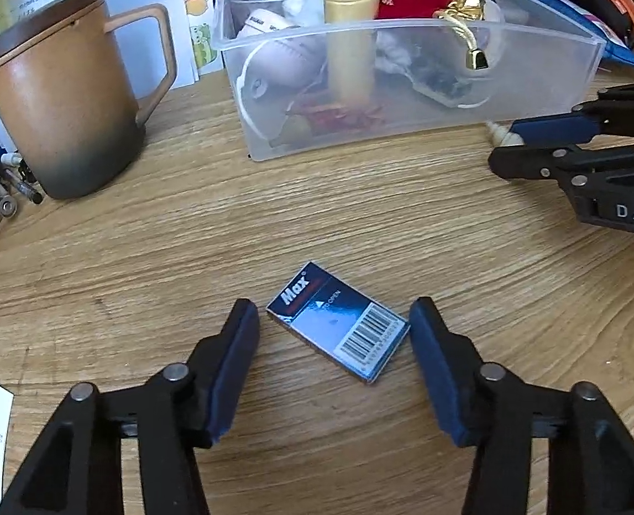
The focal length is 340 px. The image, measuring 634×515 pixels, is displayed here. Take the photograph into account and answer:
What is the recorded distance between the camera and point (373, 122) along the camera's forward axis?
6.92 inches

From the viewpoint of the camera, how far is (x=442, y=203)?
159 mm

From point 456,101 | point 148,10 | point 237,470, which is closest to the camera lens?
point 237,470

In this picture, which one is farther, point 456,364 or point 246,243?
point 246,243

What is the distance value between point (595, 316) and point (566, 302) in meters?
0.018

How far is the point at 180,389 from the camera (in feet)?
0.242

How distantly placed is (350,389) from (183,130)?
18.8 cm

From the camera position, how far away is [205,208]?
164 mm

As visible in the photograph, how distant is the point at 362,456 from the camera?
0.100 meters

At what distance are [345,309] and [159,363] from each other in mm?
77

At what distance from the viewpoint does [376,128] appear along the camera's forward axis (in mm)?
180

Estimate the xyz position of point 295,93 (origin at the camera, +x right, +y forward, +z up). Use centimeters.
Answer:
(-1.1, 14.8, 7.8)

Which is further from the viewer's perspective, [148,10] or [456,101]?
[456,101]

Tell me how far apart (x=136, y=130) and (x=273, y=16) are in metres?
0.110

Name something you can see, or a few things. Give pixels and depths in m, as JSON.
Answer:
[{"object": "seashell", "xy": [497, 132], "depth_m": 0.177}, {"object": "brown mug", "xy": [58, 101], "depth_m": 0.121}]

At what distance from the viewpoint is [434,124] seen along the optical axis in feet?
0.610

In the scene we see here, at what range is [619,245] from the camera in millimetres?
135

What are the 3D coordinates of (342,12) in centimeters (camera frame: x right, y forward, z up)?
(1.1, 12.7, 11.2)
